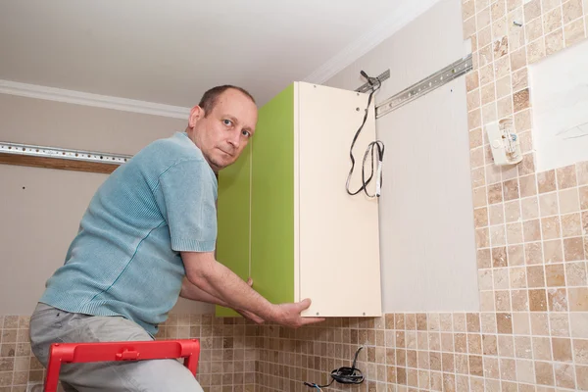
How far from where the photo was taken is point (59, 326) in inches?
61.3

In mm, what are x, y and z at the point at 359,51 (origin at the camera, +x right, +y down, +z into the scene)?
(308, -683, 2699)

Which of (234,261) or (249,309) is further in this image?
(234,261)

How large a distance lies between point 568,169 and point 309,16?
1.33 meters

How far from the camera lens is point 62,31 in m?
2.63

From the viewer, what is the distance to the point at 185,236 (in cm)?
167

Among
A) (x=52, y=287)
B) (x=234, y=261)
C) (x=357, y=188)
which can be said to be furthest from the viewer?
(x=234, y=261)

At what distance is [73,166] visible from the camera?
3232mm

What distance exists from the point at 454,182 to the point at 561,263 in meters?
0.52

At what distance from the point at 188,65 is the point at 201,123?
34.1 inches

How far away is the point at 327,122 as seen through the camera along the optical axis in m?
2.38

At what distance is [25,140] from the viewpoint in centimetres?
315

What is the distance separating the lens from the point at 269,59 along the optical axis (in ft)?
9.53

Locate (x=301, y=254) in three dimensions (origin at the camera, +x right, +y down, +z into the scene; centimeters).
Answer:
(3, 23, 221)

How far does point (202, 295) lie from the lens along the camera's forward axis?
2.39 metres

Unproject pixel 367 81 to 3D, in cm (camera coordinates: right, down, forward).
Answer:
(33, -52, 261)

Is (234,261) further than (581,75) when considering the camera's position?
Yes

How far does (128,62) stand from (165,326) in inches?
58.8

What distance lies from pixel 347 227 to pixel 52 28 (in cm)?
161

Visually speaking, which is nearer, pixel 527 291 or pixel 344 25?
pixel 527 291

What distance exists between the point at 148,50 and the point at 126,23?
0.27 meters

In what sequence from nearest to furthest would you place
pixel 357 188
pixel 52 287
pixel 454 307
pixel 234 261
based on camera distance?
pixel 52 287
pixel 454 307
pixel 357 188
pixel 234 261

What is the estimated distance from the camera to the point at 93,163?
129 inches
